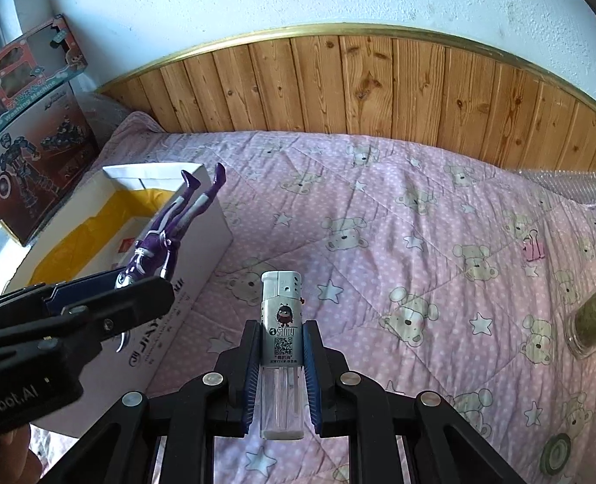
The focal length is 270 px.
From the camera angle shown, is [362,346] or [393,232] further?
[393,232]

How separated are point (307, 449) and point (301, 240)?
237 millimetres

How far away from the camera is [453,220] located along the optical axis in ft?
1.064

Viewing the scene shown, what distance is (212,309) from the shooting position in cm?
28.1

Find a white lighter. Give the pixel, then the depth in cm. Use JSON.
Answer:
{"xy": [282, 338], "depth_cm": 11.3}

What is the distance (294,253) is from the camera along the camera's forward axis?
32.1 centimetres

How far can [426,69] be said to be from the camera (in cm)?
34.3

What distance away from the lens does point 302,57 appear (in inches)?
16.18

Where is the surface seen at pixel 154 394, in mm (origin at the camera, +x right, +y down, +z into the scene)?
(-148, 158, 214)

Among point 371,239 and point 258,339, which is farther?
point 371,239

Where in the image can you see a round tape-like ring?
(555, 454)

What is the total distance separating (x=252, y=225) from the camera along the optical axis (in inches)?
14.25

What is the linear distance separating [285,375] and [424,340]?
180mm

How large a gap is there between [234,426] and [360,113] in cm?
52.0

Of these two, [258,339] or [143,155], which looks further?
[143,155]

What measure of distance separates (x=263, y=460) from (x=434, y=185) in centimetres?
42.6

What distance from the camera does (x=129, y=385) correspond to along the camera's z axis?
0.184 meters

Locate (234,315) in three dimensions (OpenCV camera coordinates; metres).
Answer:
(-0.068, 0.079, 0.273)

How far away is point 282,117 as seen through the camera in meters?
0.531
